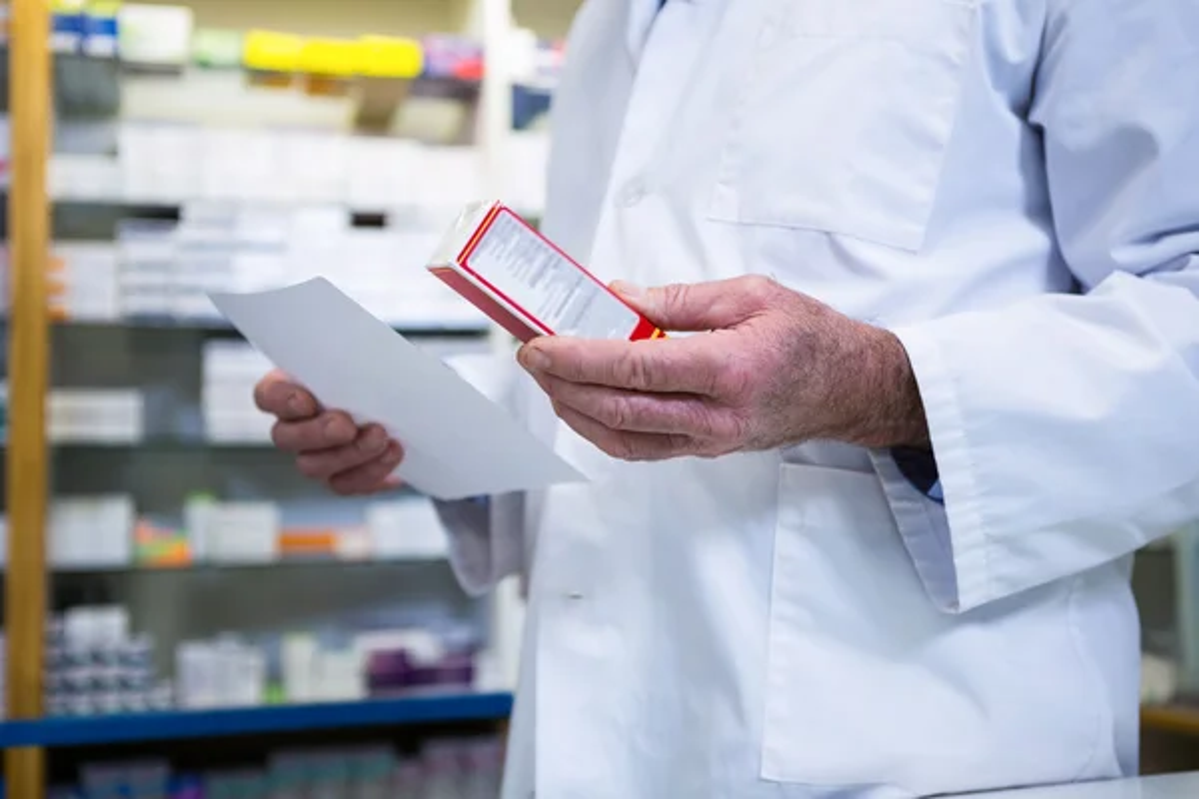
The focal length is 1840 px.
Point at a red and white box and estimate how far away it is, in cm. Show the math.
Pixel: (530, 280)
Endpoints: (446, 236), (664, 336)
Size in the image = sqrt((664 - 446)^2 + (336 - 236)^2) = 240 px
Real size ≈ 10.4 cm
Depth = focal length * real size / size in the image = 1840 * 10.4 / 240 = 79.7 cm
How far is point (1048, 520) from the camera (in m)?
0.838
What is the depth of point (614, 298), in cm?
80.2
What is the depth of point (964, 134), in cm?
88.9
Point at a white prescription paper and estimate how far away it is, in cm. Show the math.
Pixel: (394, 390)
Endpoints: (214, 294), (566, 482)
Size in the image = sqrt((566 - 214)^2 + (482 - 294)^2) = 399 px
Real size ≈ 19.5 cm
Depth = focal length * real size / size in the image = 1840 * 19.5 / 399 = 89.9 cm
